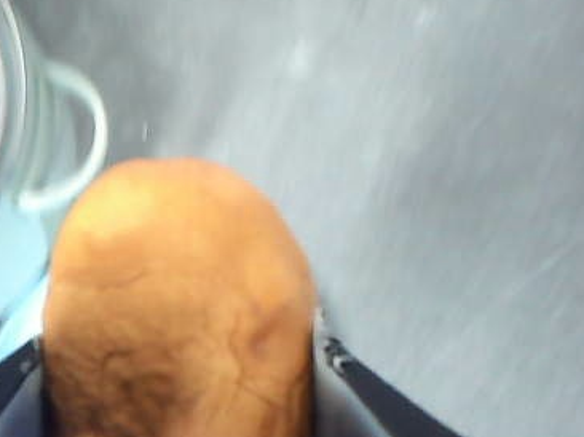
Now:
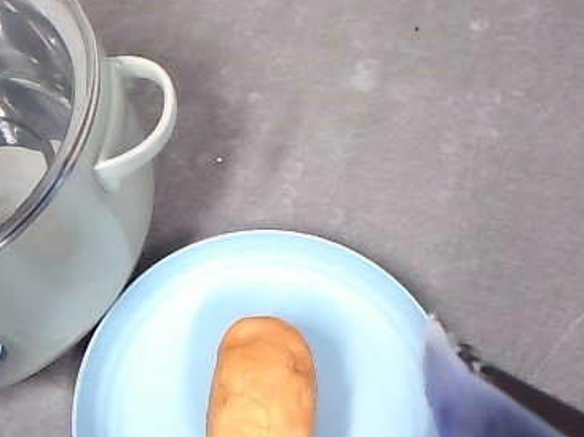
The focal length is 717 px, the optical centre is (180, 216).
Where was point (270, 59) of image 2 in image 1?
[209, 20]
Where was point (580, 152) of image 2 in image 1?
[489, 177]
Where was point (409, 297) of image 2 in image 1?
hidden
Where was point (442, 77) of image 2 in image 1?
[378, 72]
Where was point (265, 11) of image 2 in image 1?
out of view
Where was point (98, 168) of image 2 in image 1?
[20, 202]
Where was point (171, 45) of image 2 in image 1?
out of view
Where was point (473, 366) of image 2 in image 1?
on the gripper
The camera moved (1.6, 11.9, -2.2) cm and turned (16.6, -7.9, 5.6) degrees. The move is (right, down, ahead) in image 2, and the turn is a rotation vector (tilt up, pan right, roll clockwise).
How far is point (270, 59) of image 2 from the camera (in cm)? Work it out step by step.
Same point in image 1: (209, 20)
Lens distortion: small
With the camera's turn undone = (209, 20) rotated by (-16.6, 7.9, -5.6) degrees = (298, 225)
Shift in y = 225 − 59 = 166 px
Pixels from centre = 225 − 216 = 9 px
Depth = (focal length × move down − pixels from centre × move ahead) ÷ shift = (717 × 11.9 − 9 × (-2.2)) ÷ 166 = (8532.3 − (-19.8)) ÷ 166 = 8552.1 ÷ 166 = 51.5 cm
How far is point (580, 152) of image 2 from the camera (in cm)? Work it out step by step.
Same point in image 1: (489, 177)
Lens distortion: small
With the camera's turn undone = (489, 177) rotated by (-16.6, 7.9, -5.6) degrees = (628, 354)
Shift in y = 354 − 152 = 202 px
Pixels from centre = 354 − 216 = 138 px
Depth = (focal length × move down − pixels from centre × move ahead) ÷ shift = (717 × 11.9 − 138 × (-2.2)) ÷ 202 = (8532.3 − (-303.6)) ÷ 202 = 8835.9 ÷ 202 = 43.7 cm
